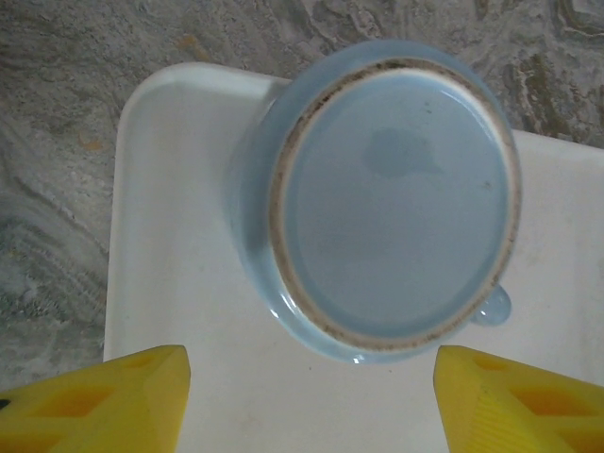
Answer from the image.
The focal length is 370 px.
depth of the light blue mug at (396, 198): 4 inches
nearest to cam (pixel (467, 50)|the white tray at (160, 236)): the white tray at (160, 236)
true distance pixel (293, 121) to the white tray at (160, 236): 4 inches
